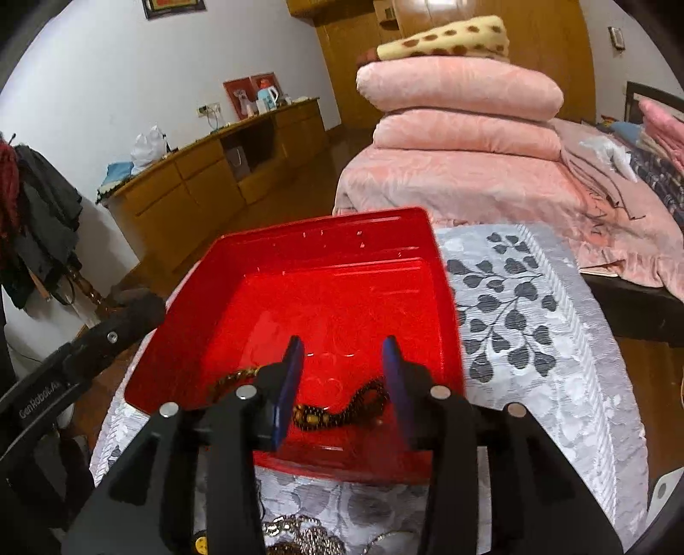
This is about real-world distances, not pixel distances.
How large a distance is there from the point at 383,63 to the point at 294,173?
1.678 meters

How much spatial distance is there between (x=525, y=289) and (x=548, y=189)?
1.553 feet

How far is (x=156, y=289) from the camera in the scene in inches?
53.83

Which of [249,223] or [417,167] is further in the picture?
[249,223]

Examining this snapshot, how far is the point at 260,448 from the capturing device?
0.062m

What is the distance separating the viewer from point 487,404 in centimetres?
15.5

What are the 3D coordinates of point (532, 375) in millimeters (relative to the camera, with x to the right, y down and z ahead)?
(149, 75, 157)

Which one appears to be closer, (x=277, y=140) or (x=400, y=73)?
(x=400, y=73)

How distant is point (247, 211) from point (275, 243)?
1668mm

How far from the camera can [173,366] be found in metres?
0.207

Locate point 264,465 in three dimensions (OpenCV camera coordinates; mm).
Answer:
(-55, 130, 145)

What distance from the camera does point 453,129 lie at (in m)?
0.629

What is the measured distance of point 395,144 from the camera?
750 millimetres

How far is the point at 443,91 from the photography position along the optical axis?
0.560 meters

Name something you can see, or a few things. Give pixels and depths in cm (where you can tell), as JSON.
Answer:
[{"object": "brown bracelet", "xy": [233, 380]}, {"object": "chains", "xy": [299, 534]}, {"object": "dark bead string", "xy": [340, 416]}, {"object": "tray", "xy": [325, 226], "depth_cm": 27.5}]

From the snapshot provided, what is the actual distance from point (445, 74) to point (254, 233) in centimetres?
69.2

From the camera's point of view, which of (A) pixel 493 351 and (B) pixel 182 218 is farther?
(B) pixel 182 218

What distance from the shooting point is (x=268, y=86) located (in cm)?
208.8
